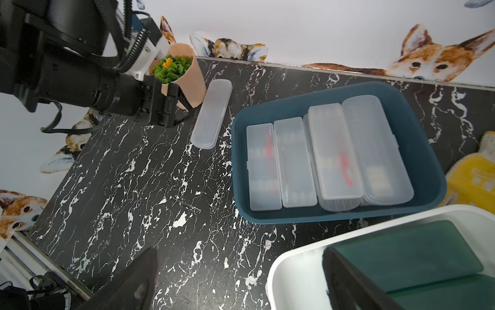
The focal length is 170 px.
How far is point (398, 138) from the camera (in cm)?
33.5
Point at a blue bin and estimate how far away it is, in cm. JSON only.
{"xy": [425, 171], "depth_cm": 29.0}
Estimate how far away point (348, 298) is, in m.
0.073
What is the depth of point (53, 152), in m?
0.561
